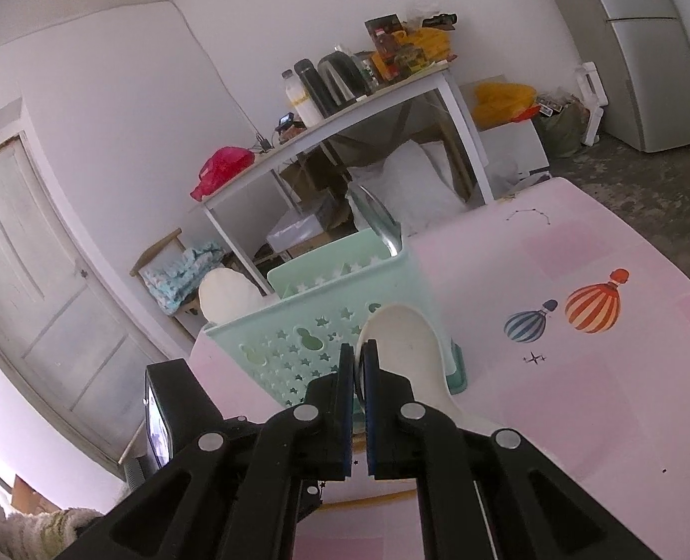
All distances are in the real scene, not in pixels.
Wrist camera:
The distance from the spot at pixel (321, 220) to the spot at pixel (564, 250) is 1.1 meters.
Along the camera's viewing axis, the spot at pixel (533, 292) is 0.3 meters out.
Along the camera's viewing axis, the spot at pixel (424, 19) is 1.2 meters out.
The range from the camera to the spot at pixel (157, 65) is 1.6 meters.
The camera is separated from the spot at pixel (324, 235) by 1.3 meters.
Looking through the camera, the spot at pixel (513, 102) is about 1.3 meters away.
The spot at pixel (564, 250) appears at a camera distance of 0.3 meters.
